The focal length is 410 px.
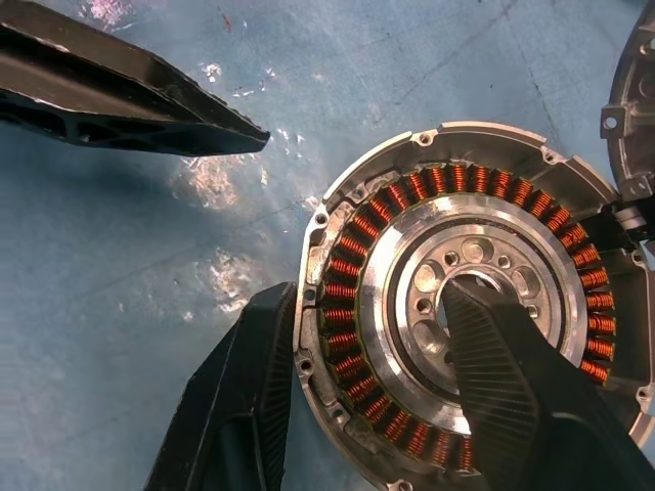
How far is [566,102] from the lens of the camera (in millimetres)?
157

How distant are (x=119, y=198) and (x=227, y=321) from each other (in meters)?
0.045

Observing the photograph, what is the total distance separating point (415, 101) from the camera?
142 mm

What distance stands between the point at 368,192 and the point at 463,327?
0.138 ft

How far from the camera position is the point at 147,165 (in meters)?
0.114

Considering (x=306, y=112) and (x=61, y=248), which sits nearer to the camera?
(x=61, y=248)

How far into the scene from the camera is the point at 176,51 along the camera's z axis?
0.123 m

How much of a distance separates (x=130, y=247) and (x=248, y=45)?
7.5cm

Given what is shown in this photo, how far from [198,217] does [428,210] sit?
6.4 cm

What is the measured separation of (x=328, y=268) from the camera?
0.102 m

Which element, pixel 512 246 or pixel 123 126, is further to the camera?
pixel 512 246

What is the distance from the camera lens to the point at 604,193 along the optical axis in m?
0.105

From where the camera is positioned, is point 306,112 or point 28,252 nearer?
point 28,252

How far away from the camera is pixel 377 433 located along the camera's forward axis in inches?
3.80

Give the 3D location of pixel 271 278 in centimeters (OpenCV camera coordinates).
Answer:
(-1.5, 1.0, 11.9)

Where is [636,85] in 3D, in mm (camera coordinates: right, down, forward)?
(82, -42, 104)

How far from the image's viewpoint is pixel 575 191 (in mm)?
113

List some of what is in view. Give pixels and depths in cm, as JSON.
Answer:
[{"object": "motor housing", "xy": [425, 277], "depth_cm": 10.4}]
